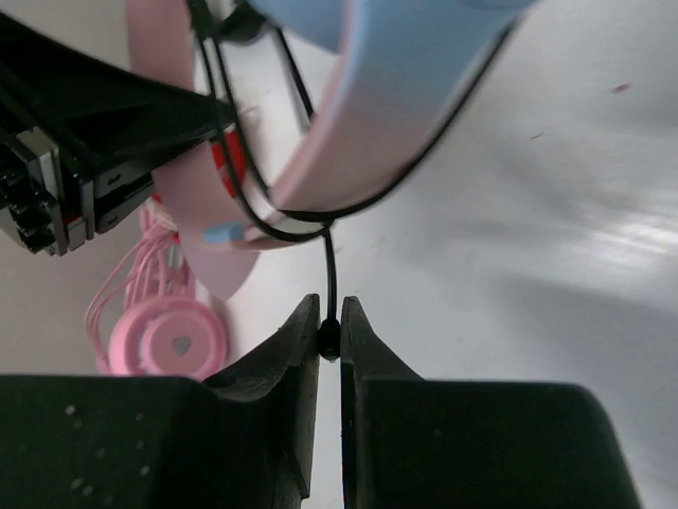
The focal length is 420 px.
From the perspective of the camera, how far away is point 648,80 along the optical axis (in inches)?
6.71

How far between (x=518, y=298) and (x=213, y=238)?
151 millimetres

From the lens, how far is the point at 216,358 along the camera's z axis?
39.8 cm

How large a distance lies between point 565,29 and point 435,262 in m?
0.132

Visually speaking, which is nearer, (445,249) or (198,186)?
(198,186)

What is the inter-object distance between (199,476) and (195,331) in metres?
0.383

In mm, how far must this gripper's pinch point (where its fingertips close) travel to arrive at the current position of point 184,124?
108

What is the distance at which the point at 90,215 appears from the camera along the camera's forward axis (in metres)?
0.165

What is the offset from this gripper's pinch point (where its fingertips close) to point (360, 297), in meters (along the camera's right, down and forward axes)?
(0.014, 0.013, 0.141)

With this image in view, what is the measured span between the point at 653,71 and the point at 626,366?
124 mm

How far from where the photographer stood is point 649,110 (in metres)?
0.170

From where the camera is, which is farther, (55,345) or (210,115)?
(55,345)

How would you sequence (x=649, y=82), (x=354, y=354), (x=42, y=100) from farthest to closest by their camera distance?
(x=649, y=82), (x=42, y=100), (x=354, y=354)

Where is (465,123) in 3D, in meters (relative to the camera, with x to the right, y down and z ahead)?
(0.065, -0.071, 0.230)

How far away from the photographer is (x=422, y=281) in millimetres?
253

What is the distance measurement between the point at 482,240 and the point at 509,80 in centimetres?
8.3

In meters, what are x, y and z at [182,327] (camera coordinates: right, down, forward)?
(-0.153, 0.070, 0.383)

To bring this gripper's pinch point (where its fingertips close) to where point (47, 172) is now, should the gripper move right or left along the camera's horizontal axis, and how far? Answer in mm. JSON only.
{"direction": "left", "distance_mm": 92}

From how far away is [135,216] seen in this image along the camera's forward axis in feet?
1.782

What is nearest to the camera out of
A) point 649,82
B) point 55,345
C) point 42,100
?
point 42,100

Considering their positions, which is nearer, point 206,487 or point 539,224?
point 206,487

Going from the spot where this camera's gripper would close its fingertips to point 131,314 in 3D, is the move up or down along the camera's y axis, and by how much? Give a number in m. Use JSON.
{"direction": "down", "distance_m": 0.038}

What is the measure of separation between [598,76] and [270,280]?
0.910ft

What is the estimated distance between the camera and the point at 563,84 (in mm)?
194

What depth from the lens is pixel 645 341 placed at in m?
0.173

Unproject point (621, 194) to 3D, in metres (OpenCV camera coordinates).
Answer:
(0.118, -0.025, 0.178)

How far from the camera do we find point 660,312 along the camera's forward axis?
16.9 cm
